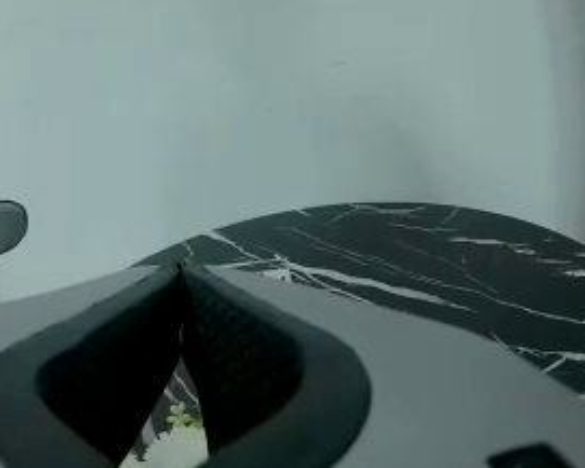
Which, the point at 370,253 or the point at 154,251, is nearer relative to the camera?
the point at 370,253

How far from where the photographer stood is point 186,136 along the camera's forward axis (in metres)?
0.65

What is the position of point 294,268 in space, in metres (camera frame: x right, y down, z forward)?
(0.004, 0.055, 0.556)

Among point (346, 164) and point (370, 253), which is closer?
point (370, 253)

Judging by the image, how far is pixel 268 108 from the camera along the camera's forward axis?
2.081 feet

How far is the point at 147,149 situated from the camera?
65.4 centimetres

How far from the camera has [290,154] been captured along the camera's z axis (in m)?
0.68

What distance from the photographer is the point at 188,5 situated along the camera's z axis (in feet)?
1.71

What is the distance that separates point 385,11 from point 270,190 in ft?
1.44

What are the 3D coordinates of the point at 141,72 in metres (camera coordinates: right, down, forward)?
(-0.312, -0.332, 0.577)

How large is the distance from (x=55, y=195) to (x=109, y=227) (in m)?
0.17

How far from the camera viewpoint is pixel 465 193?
0.74 meters

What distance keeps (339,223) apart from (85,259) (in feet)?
2.12

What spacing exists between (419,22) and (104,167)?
30.01 inches

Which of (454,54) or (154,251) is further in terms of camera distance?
(154,251)

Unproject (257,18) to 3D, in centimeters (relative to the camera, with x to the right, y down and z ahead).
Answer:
(-4.7, -41.6, 54.9)

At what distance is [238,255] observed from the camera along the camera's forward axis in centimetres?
61.3

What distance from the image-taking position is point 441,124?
2.187 ft

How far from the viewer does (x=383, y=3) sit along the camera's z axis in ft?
1.81

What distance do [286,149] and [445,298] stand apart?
1.323ft

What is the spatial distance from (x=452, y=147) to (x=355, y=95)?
24.0 centimetres
